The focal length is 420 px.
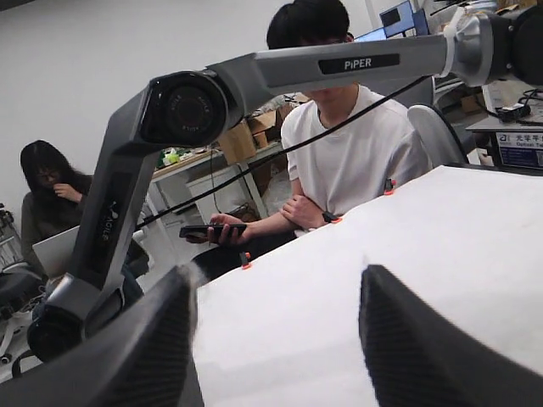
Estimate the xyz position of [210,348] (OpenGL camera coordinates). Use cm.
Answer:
(-8.6, -21.3, -54.3)

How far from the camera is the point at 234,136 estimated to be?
2.266m

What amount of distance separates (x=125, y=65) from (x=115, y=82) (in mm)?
168

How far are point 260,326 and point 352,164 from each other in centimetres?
53.7

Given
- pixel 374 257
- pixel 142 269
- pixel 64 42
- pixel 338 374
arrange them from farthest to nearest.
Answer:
pixel 64 42 → pixel 142 269 → pixel 374 257 → pixel 338 374

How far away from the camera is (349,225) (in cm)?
74.9

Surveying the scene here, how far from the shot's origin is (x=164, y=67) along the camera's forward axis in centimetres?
365.6

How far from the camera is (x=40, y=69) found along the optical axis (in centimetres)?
352.0

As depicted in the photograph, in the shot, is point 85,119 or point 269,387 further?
point 85,119

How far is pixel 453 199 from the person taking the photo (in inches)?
27.12

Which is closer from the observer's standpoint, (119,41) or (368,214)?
(368,214)

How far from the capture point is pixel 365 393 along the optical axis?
37.7 cm

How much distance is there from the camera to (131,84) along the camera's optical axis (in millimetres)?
3645

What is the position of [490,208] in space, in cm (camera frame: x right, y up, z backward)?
(31.4, -3.3, -61.3)

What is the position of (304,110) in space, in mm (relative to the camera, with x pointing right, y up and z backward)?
(74, 201, -1111)

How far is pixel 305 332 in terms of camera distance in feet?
1.630

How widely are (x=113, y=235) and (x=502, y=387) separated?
0.421 m

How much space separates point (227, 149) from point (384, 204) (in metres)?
1.606

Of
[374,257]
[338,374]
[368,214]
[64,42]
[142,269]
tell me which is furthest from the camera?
[64,42]

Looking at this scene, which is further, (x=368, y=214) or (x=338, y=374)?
(x=368, y=214)

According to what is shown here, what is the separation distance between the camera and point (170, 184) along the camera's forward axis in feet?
12.549

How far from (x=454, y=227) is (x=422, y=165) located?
12.95 inches

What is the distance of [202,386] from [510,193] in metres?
0.513
